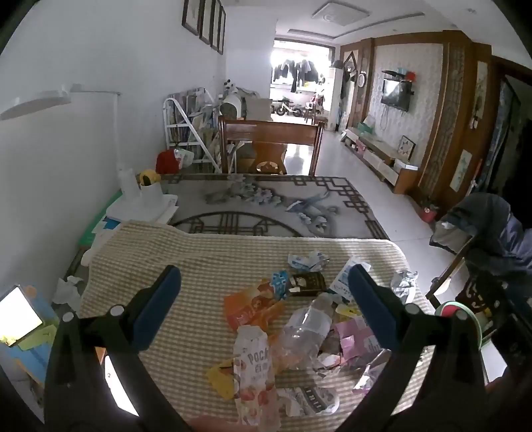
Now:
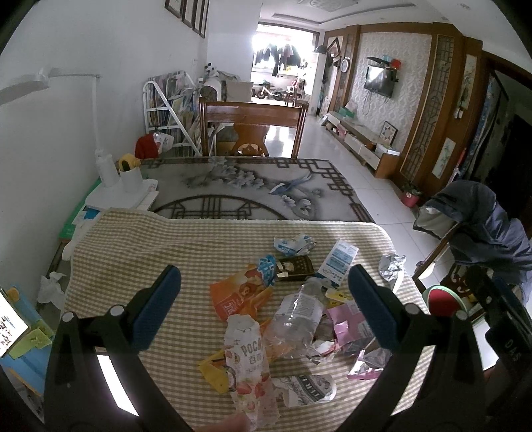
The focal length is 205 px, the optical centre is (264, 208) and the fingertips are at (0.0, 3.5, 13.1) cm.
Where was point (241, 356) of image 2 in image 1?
[247, 363]
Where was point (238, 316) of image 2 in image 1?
[248, 326]
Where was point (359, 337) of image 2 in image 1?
[364, 351]
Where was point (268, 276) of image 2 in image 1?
[280, 290]
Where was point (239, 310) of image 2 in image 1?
[250, 322]
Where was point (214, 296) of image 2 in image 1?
[227, 308]
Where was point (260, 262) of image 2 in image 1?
[273, 276]
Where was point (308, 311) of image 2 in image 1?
[316, 324]
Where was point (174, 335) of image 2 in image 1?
[185, 342]
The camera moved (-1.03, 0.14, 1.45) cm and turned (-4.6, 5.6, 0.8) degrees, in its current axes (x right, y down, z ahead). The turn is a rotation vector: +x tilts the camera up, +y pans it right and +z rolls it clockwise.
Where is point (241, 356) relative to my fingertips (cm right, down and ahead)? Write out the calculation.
Same point in image 1: (247, 363)
Lens distortion: too large to triangulate
Estimated depth ≈ 17.4 cm
Right of the camera ≈ -2.4 cm
Down from the camera ≈ 15.6 cm
Offset = (right, down, depth) − fingertips = (-2.4, 15.6, 17.4) − (0.0, 3.5, 13.1) = (-2.4, 12.1, 4.3) cm
Would the fingertips close on that exact spot? no
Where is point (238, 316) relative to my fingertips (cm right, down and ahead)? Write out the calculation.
Same point in image 1: (248, 326)
Lens distortion: too large to triangulate
Estimated depth ≈ 23.2 cm
Right of the camera ≈ -3.3 cm
Down from the camera ≈ 13.7 cm
Offset = (right, down, depth) − fingertips = (-3.3, 13.7, 23.2) − (0.0, 3.5, 13.1) = (-3.3, 10.2, 10.1) cm
Would the fingertips close on that exact spot? no
